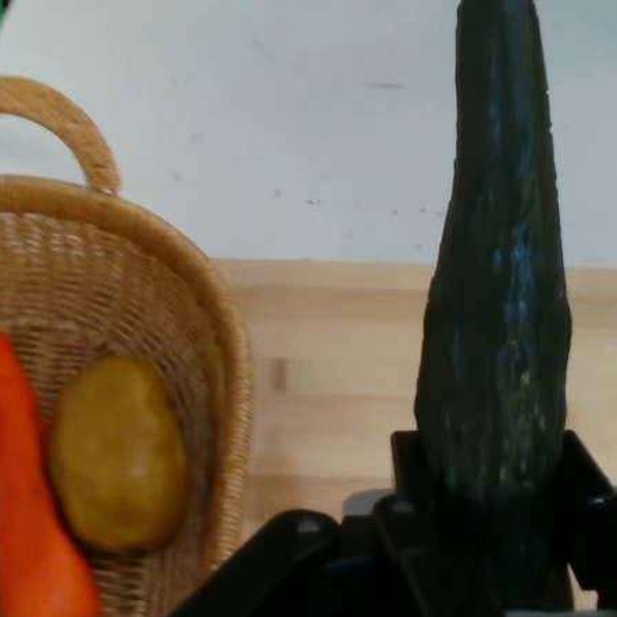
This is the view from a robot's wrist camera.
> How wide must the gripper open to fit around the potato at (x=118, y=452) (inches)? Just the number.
2.3
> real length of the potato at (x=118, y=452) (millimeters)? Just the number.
88
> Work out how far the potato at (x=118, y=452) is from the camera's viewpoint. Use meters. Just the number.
0.363
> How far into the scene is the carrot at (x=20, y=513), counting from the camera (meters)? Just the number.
0.366
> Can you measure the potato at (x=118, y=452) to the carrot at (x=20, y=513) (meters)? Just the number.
0.050
